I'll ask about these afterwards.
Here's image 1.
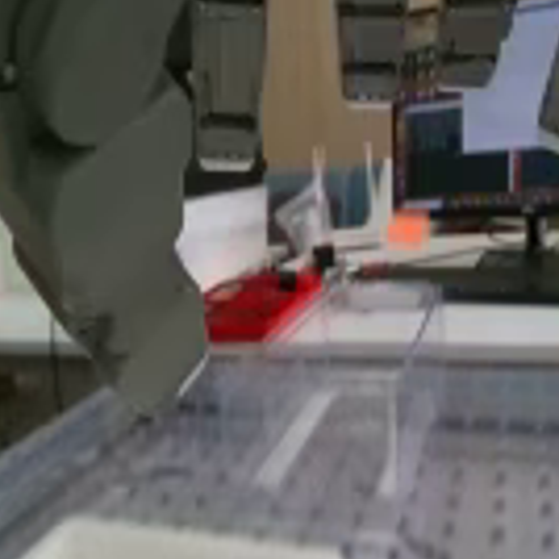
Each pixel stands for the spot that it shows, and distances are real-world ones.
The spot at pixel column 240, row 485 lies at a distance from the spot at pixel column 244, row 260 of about 0.977m.
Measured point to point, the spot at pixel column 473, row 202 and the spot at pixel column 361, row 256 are 0.250m apart.
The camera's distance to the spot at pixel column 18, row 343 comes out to 0.912m.
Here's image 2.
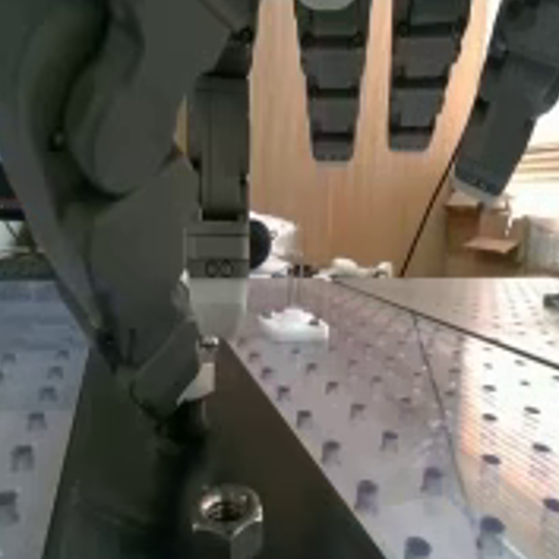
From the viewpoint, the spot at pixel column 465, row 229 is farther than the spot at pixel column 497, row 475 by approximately 3.066m.
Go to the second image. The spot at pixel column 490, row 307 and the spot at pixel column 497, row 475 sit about 0.311m from each other.
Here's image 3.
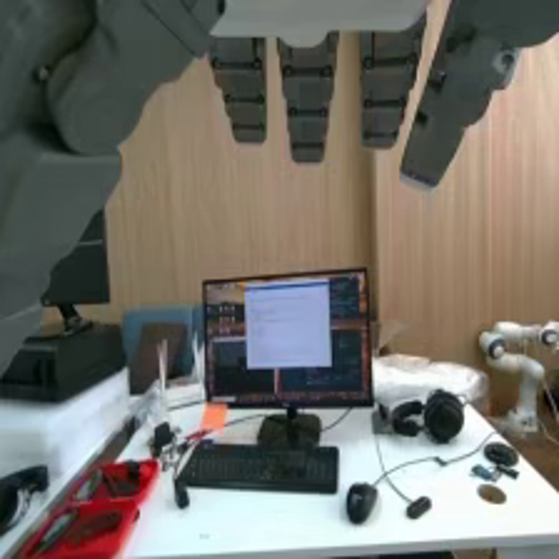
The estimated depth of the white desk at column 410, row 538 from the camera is 0.716m.
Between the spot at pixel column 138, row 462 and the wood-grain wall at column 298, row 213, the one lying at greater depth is the wood-grain wall at column 298, row 213.
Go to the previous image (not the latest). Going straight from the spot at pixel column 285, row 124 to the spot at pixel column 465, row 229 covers 1.510m.
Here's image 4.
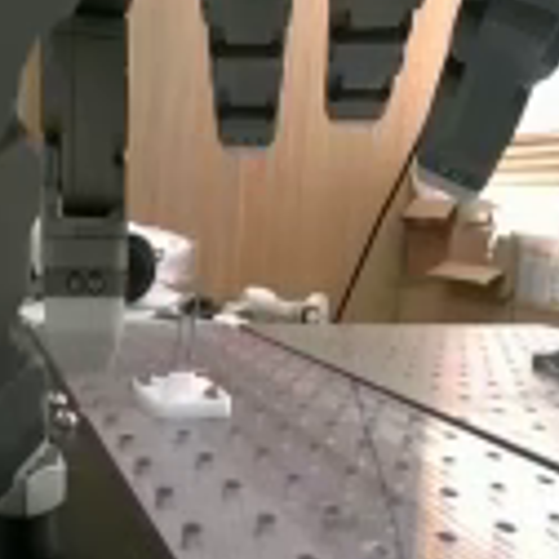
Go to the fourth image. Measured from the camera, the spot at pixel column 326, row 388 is 0.357m away.
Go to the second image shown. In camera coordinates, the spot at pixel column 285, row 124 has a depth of 2.723m.
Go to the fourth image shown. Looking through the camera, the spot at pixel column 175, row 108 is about 2.707m away.
